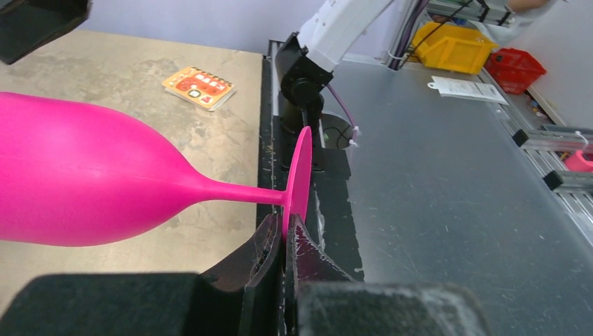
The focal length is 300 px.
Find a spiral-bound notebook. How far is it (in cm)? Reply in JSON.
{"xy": [206, 90], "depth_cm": 54.7}
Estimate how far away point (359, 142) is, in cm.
53.5
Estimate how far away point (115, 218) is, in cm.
14.2
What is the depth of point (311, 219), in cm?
41.2
